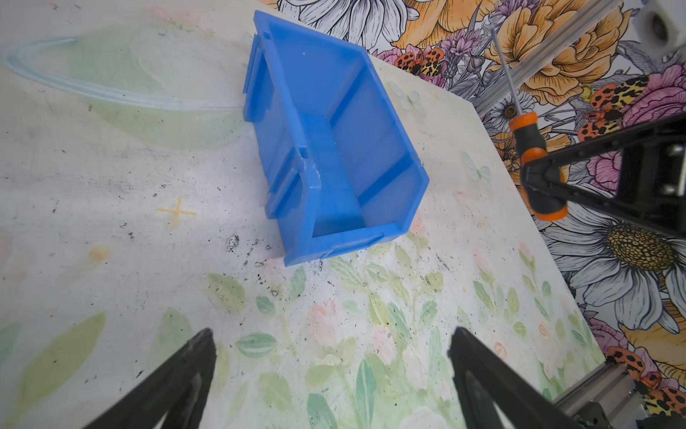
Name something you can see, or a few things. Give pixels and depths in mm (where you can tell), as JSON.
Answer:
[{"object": "screwdriver", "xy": [528, 143], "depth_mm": 186}, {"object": "bin", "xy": [282, 142]}]

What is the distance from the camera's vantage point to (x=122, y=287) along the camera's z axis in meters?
0.196

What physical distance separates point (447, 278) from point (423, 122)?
1.154ft

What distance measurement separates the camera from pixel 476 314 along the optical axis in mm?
378

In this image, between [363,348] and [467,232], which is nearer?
[363,348]

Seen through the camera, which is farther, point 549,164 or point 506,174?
point 506,174

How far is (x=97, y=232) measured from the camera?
204mm

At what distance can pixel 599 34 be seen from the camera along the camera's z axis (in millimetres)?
586

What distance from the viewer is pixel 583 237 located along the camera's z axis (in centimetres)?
59.1

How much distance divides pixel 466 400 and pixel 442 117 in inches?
26.05

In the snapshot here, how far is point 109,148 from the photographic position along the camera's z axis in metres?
0.236

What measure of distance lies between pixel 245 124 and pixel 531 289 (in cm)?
59.6

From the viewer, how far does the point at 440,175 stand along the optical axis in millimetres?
508

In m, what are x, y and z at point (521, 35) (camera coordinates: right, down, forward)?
(0.501, -0.430, 0.644)

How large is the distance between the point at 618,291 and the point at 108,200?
91.5 cm

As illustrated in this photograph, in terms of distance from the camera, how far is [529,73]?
71.0 centimetres

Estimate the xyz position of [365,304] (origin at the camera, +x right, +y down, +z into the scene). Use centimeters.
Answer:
(3.7, 11.1, 29.3)

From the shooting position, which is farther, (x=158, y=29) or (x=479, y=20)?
(x=479, y=20)
